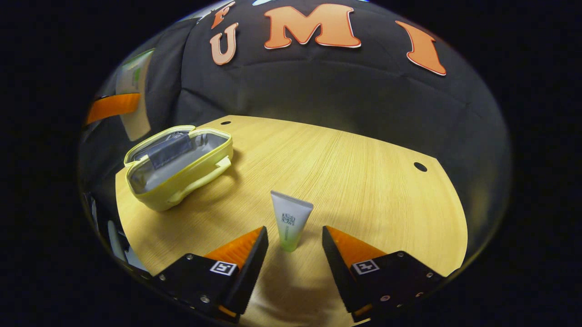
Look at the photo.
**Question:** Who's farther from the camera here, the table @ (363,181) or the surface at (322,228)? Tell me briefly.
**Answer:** The table @ (363,181) is the more distant one.

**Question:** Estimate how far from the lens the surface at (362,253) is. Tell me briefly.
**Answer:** Close to 0.085m.

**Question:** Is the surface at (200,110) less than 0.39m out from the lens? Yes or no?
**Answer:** no

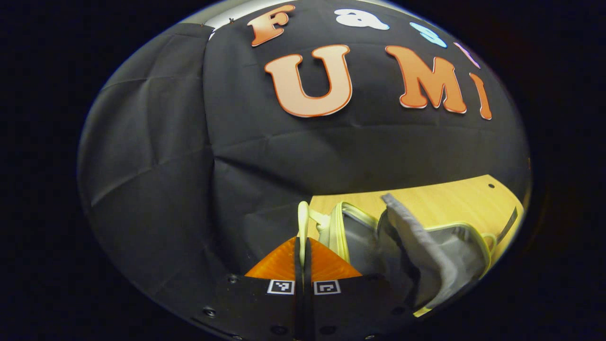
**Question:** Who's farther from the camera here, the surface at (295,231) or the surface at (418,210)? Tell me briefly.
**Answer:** The surface at (295,231) is the more distant one.

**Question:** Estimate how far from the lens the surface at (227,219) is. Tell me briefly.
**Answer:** Close to 0.703m.

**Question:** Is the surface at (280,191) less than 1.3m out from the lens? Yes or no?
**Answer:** yes

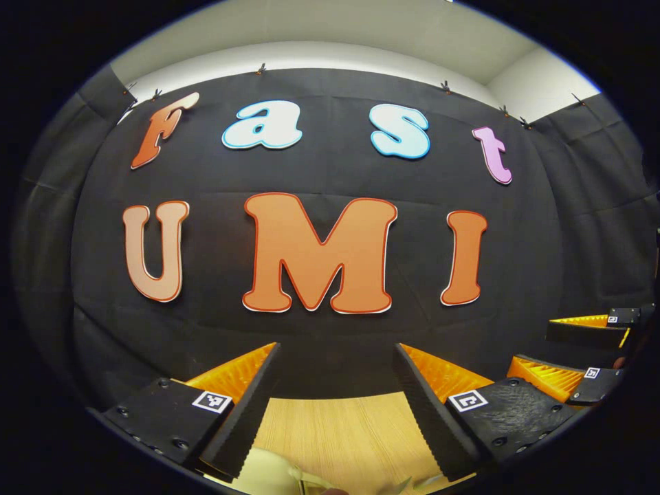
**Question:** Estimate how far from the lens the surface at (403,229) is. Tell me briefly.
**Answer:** Close to 0.394m.

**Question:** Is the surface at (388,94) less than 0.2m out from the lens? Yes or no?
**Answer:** no

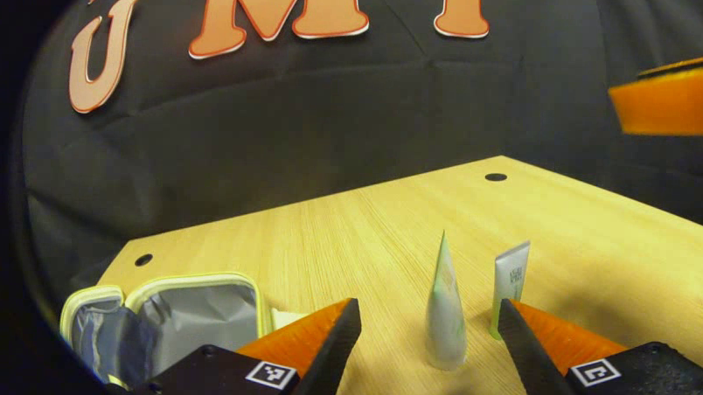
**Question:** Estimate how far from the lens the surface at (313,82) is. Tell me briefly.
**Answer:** Close to 0.538m.

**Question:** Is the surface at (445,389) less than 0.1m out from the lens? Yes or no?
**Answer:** no

